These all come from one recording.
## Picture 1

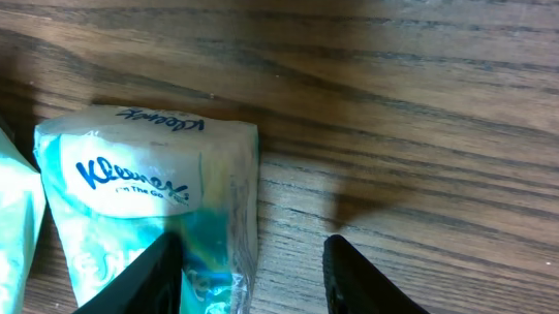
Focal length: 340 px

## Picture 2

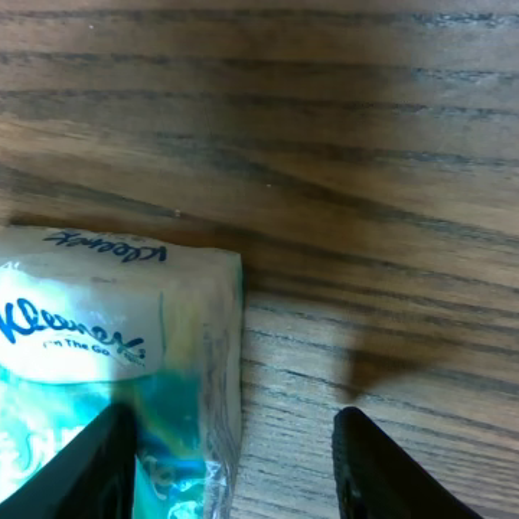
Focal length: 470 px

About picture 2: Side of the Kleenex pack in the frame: left.
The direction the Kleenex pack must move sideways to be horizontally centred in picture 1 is right.
